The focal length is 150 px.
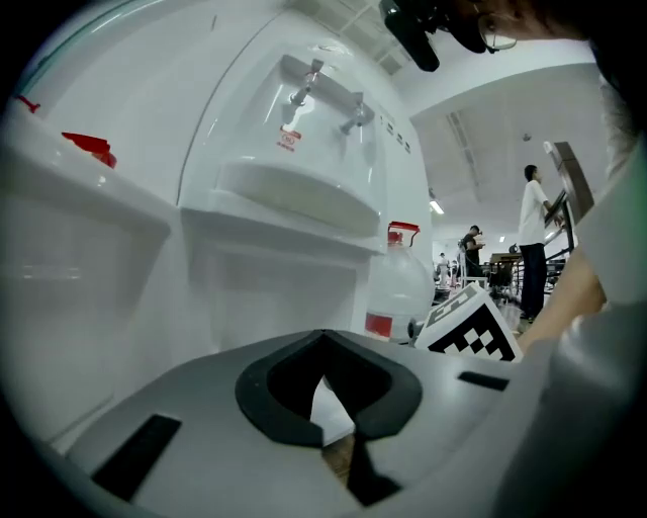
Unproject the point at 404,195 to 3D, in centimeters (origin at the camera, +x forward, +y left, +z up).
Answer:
(89.1, -53.6, 40.2)

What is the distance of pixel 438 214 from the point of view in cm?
514.7

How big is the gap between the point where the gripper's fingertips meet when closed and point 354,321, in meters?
0.17

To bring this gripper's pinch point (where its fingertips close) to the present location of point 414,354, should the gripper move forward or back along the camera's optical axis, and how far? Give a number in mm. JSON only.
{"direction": "back", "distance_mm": 48}

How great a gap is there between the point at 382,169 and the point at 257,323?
42.2 centimetres

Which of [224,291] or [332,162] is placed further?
[224,291]

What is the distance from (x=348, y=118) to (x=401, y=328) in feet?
1.75

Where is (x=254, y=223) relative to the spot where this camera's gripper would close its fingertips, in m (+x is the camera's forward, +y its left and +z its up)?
(0.030, 0.075, 0.087)

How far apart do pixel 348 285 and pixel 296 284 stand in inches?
5.63

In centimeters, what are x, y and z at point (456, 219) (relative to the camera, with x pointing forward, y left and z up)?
(483.8, -528.6, 151.4)

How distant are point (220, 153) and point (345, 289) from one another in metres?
0.27

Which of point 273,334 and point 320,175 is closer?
point 320,175

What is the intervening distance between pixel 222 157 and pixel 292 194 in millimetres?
83

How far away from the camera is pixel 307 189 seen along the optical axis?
141mm

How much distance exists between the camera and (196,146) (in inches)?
4.09

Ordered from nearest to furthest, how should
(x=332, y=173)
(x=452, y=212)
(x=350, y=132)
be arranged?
(x=332, y=173), (x=350, y=132), (x=452, y=212)

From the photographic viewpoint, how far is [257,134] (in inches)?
6.19

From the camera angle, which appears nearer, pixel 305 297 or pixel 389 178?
pixel 305 297

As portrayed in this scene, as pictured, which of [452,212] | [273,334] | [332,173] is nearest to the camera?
[332,173]

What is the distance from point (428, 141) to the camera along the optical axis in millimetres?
2388

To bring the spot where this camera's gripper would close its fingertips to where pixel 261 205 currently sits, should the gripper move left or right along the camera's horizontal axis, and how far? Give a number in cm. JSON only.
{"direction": "left", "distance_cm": 6.7}

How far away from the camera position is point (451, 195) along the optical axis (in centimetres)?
423.6

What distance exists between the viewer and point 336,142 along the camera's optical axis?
0.24 meters

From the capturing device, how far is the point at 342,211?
17.3cm

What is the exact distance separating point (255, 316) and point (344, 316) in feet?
0.64

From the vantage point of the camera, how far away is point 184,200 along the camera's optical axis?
10.1 cm

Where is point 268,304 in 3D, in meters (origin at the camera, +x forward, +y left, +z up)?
(0.330, 0.124, -0.107)
